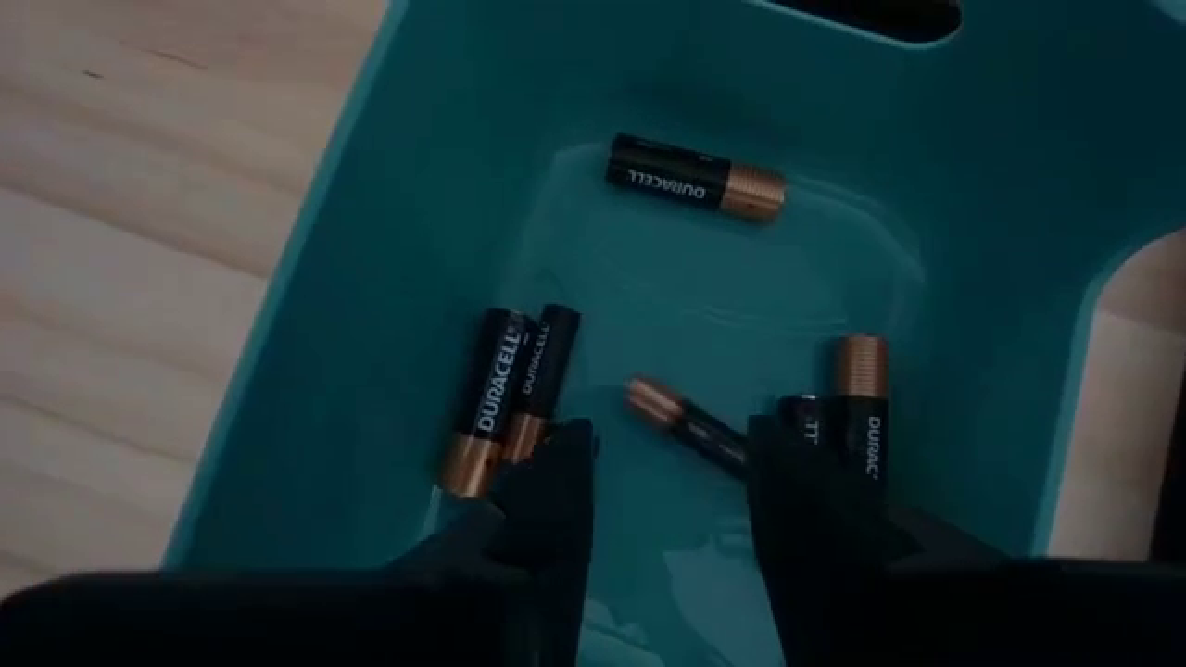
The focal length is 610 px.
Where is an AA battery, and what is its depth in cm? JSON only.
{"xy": [673, 173], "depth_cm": 16.3}
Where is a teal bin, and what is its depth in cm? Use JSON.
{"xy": [977, 149], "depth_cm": 13.7}
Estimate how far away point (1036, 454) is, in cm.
12.1
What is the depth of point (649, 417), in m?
0.159
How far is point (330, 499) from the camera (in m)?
0.118
